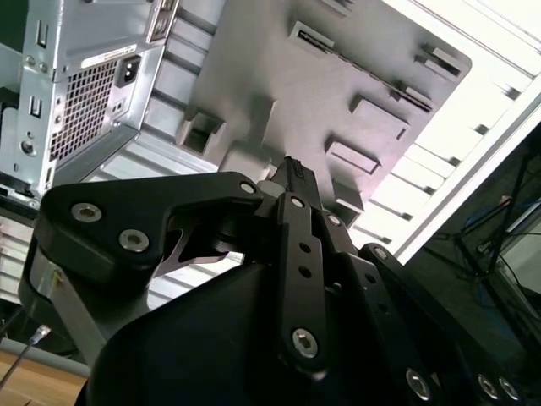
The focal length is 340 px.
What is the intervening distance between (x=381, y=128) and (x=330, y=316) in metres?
0.272

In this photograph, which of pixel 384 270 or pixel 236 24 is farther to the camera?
pixel 236 24

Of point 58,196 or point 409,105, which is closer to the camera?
point 58,196

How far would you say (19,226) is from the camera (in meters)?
0.428

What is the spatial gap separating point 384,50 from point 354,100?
0.159 ft

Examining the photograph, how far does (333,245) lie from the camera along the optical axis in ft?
0.361

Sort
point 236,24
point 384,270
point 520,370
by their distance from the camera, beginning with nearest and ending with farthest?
point 384,270, point 236,24, point 520,370

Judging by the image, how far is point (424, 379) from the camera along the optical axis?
0.068 meters

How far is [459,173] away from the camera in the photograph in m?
0.354

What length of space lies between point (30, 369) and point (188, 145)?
837mm

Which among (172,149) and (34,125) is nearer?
(34,125)

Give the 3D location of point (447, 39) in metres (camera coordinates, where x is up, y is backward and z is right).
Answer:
(0.141, -0.290, 0.156)

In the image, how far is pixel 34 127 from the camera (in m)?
0.177

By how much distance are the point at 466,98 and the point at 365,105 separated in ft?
0.323

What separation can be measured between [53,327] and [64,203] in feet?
0.112

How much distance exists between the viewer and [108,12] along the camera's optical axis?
0.184 metres

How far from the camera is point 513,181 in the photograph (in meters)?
1.142

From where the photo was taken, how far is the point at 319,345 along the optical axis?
65 millimetres

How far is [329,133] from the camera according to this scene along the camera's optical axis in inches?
13.14

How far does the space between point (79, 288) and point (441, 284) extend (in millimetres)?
1626

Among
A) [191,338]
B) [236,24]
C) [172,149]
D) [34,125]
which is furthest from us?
[172,149]

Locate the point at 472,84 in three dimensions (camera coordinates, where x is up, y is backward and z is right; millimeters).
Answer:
(109, -308, 189)

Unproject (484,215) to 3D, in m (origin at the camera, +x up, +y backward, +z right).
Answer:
(-0.052, -1.213, 0.788)
